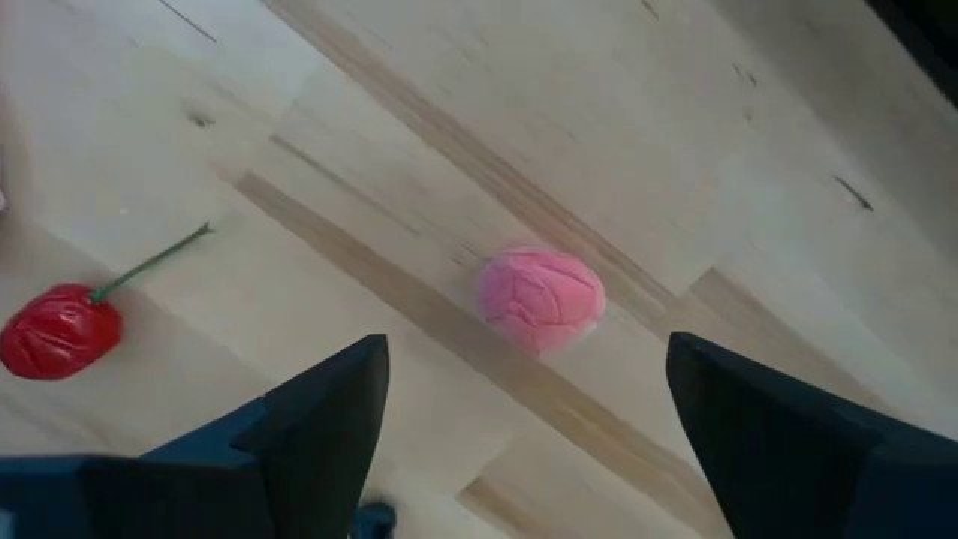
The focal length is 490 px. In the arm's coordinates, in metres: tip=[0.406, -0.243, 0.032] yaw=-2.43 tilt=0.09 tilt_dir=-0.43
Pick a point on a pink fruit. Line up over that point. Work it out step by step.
Pink fruit: pixel (541, 289)
Where the gripper would land: (532, 320)
Gap right in the picture ≈ 0.002 m
Gap up in the picture ≈ 0.009 m
Picture right, in the arm's axes = (cos(yaw), sin(yaw)) = (cos(-2.43), sin(-2.43)) = (-0.757, -0.653)
Picture up, in the arm's axes = (-sin(yaw), cos(yaw)) = (0.653, -0.757)
Move = gap right · picture right + gap up · picture up = 0.002 · (-0.757, -0.653) + 0.009 · (0.653, -0.757) = (0.004, -0.008) m
Goal = tip + move = (0.406, -0.243) + (0.004, -0.008) = (0.410, -0.251) m
Length of the move = √(0.004² + (-0.008)²) = 0.009 m
Lined up to begin with (within 0.02 m)? 0.009 < 0.02, so yes
